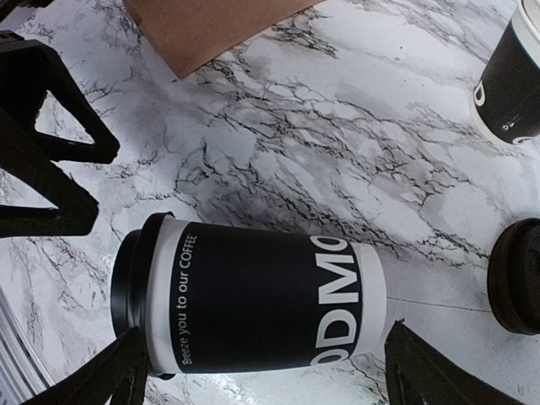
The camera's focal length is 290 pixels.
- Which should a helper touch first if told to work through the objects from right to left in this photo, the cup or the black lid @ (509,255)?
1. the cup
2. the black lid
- 2. the black lid
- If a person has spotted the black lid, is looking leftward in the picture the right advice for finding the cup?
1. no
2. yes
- 2. yes
